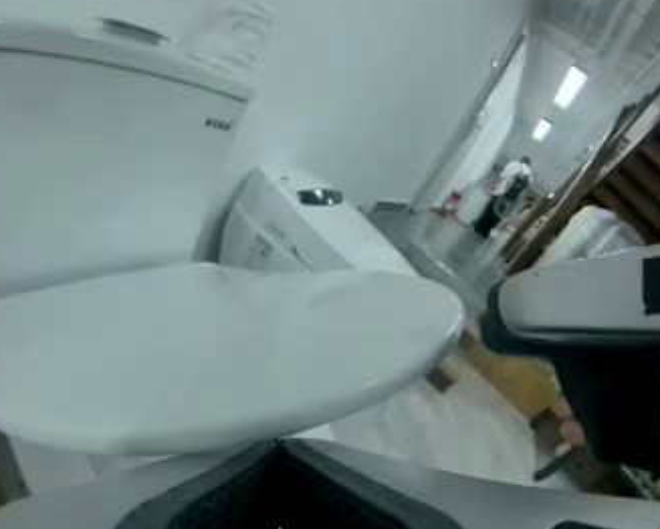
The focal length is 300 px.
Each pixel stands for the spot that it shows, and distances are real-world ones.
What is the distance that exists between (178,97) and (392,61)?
1140 mm

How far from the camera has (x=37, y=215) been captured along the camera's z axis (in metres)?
0.24

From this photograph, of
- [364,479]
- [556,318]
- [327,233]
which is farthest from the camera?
[327,233]

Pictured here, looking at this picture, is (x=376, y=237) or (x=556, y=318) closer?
(x=556, y=318)

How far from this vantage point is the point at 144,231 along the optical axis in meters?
0.38

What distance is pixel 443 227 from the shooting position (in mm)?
3409

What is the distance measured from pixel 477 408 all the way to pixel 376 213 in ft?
4.76

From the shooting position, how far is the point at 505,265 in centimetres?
351.2

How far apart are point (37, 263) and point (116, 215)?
0.381ft

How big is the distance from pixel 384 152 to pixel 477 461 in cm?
159.2

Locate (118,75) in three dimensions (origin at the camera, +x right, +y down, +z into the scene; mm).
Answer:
(-199, -194, 234)

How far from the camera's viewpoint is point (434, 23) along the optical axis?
3.929 feet

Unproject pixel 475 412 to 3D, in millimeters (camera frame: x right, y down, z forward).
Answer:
(759, 730, 1419)

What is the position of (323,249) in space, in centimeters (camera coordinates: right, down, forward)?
(-1.4, -3.7, 73.4)

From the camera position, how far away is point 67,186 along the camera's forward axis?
25.4cm

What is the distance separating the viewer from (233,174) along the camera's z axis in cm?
86.0

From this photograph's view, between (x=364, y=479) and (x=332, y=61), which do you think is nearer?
(x=364, y=479)

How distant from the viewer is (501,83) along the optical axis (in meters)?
2.54

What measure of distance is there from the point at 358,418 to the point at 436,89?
1.80 meters

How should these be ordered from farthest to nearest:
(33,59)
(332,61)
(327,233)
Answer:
(332,61)
(327,233)
(33,59)

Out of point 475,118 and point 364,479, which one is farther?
point 475,118

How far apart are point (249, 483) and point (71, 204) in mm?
356

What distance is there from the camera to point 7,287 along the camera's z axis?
0.24 m
